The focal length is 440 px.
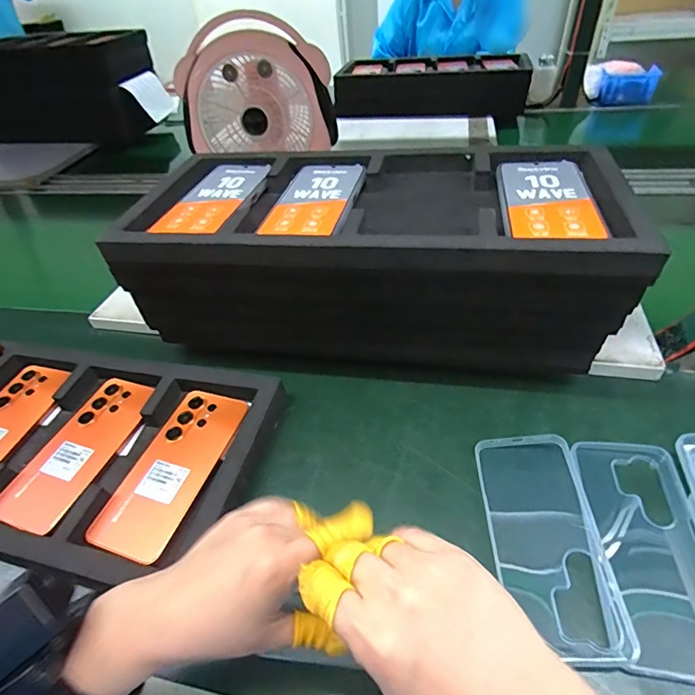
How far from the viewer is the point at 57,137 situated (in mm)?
1419

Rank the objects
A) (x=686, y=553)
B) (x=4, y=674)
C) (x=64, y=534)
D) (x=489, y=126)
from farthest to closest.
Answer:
1. (x=489, y=126)
2. (x=64, y=534)
3. (x=686, y=553)
4. (x=4, y=674)

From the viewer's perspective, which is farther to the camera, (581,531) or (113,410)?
(113,410)

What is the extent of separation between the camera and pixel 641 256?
318mm

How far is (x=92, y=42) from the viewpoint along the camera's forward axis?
1.10m

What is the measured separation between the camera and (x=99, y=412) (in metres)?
0.48

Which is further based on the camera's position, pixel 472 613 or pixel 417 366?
pixel 417 366

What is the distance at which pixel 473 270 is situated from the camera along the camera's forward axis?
0.36 m

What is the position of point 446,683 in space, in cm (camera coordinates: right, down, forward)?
(3.8, 12.9, 16.8)

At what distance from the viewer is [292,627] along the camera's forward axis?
0.26 meters

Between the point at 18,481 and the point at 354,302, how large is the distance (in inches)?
14.60

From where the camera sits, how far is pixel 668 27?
67.79 inches

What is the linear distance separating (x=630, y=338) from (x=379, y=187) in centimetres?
32.0

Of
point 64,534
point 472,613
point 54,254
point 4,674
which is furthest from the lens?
point 54,254

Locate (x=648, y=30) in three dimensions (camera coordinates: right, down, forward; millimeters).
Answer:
(1201, -1268, 1743)

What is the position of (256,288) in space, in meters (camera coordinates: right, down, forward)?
(-0.090, -0.059, 0.434)

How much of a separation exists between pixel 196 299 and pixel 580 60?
3.697 ft

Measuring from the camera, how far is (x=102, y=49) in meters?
1.09

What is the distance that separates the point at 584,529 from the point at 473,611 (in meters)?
0.22

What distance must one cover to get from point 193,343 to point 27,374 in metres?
0.20

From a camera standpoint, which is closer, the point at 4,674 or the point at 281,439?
the point at 4,674

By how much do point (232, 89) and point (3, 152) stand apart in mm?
936

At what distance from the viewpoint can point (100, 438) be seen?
17.92 inches
